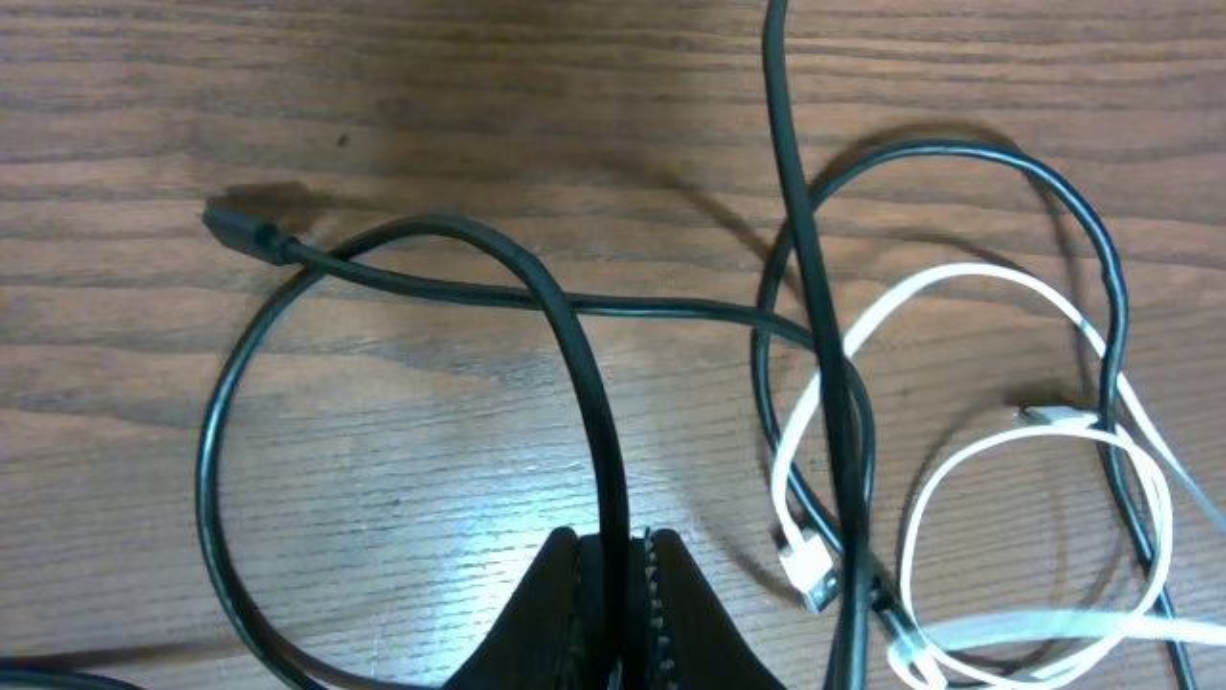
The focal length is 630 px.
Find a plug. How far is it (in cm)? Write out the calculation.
Pixel: (253, 236)
Edge pixels: (202, 217), (286, 249)
Apparent size = √((286 − 202)² + (249 − 217)²) = 90 px
True size ≈ 2.3 cm
Distance = focal length × true size ÷ apparent size = 630 × 2.3 ÷ 90 = 16.1 cm
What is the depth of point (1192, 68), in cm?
21.0
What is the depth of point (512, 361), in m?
0.176
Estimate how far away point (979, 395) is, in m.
0.207
